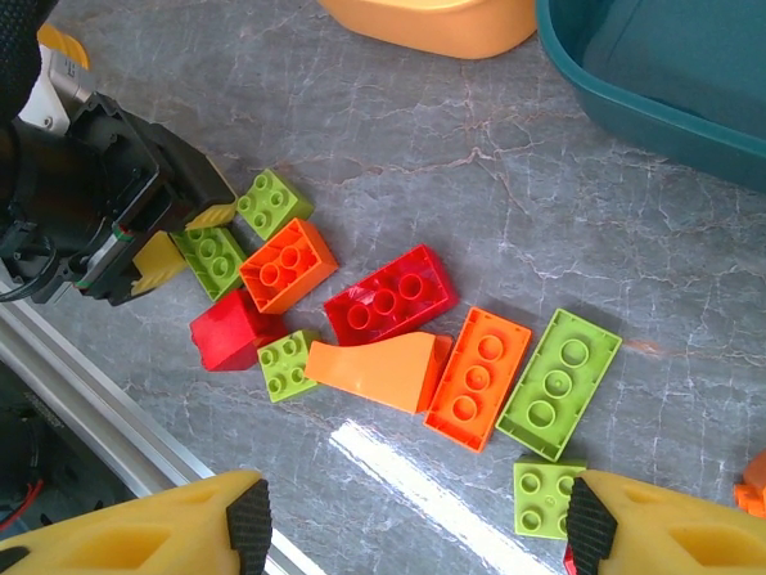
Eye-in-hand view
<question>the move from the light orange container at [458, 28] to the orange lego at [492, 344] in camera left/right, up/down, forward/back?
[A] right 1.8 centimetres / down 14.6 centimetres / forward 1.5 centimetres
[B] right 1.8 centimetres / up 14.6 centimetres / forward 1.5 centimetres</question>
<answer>[A]</answer>
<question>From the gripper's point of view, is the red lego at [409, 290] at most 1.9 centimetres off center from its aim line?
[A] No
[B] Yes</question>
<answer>[A]</answer>
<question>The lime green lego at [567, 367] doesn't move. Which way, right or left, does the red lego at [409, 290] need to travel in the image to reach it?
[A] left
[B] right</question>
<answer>[B]</answer>
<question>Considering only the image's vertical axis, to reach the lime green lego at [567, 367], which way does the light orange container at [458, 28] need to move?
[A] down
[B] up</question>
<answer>[A]</answer>
